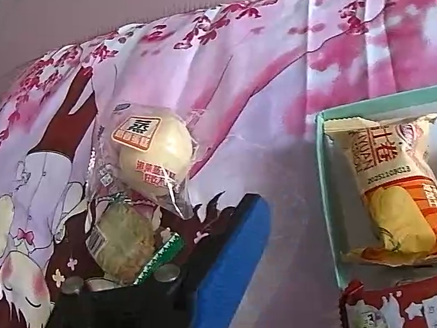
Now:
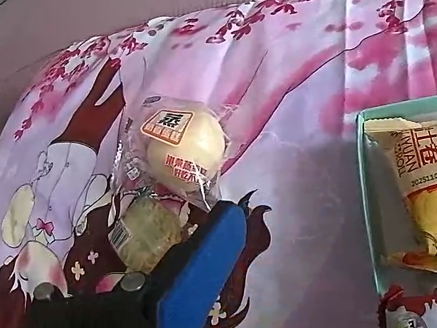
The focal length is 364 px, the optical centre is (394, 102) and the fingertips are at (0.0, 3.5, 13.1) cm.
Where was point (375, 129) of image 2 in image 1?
[333, 129]
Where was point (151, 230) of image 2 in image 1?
[126, 235]
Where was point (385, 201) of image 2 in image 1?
[346, 198]
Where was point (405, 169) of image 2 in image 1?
[362, 167]
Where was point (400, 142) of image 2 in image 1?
[357, 141]
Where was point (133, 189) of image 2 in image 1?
[107, 195]
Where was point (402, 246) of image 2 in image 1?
[362, 241]
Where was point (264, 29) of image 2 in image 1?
[229, 33]
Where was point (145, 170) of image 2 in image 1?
[118, 176]
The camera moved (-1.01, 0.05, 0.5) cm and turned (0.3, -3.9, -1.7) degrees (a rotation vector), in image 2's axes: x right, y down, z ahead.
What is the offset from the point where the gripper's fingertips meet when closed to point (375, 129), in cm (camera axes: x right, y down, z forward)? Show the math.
Match in image 1: (333, 129)
Lens distortion: small
With the camera's turn undone = (333, 129) rotated by (-0.3, 3.9, 1.7) degrees = (357, 129)
Shift in x = 357 − 375 = -18 px
Pixels from centre = 357 − 394 = -37 px
Depth = (focal length × move right − pixels from centre × move ahead) ÷ shift = (364 × (-1.01) − (-37) × 0.5) ÷ (-18) = (-367.64 − (-18.5)) ÷ (-18) = -349.14 ÷ (-18) = 19.4 cm
Right of the camera = (x − centre x) × depth ÷ focal length = (375 − 394) × 19.4 ÷ 364 = -1.0 cm
Down from the camera = (y − centre y) × depth ÷ focal length = (129 − 102) × 19.4 ÷ 364 = 1.4 cm
Offset = (right, down, depth) − fingertips = (-1.0, 1.4, 19.4) − (0.0, 3.5, 13.1) = (-1.0, -2.1, 6.3) cm
Between the fingers? no
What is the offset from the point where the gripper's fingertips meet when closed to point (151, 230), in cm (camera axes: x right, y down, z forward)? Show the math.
Match in image 1: (126, 235)
Lens distortion: too large to triangulate
Depth ≈ 17.6 cm
Right of the camera ≈ -14.8 cm
Down from the camera ≈ 7.9 cm
Offset = (right, down, depth) − fingertips = (-14.8, 7.9, 17.6) − (0.0, 3.5, 13.1) = (-14.8, 4.4, 4.5) cm
Between the fingers? no
